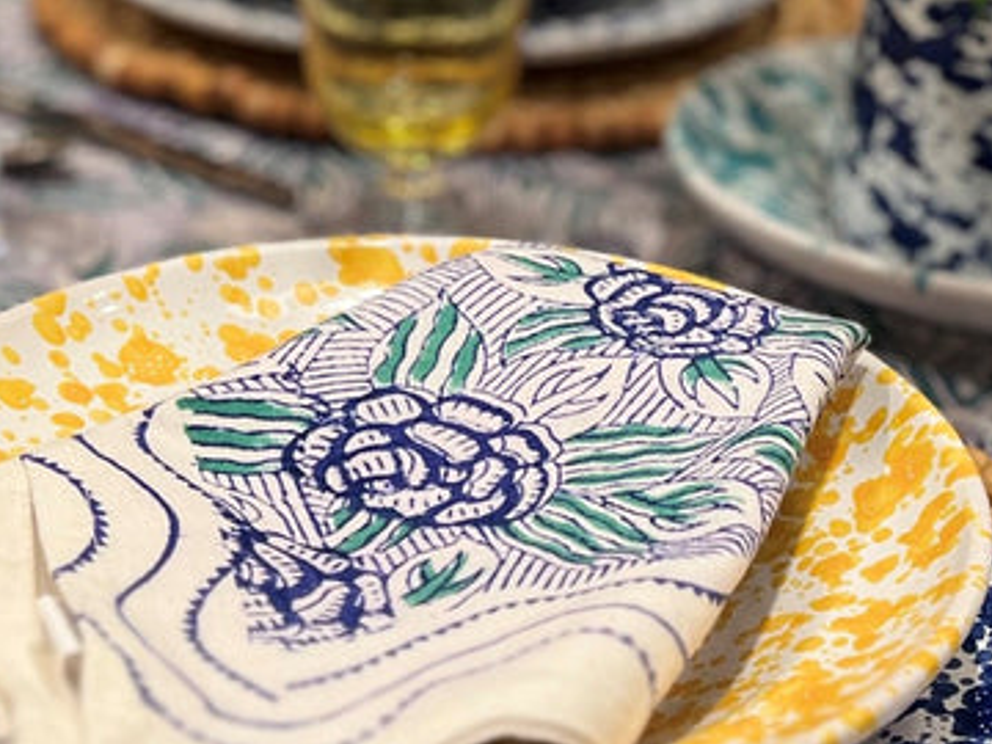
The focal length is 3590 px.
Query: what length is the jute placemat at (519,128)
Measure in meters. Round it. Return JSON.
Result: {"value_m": 0.3}
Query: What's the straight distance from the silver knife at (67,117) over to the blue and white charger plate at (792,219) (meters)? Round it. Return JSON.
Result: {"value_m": 0.3}
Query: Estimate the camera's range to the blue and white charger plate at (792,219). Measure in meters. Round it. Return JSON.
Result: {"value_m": 1.3}
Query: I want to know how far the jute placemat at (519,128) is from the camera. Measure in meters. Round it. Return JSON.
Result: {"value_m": 1.4}
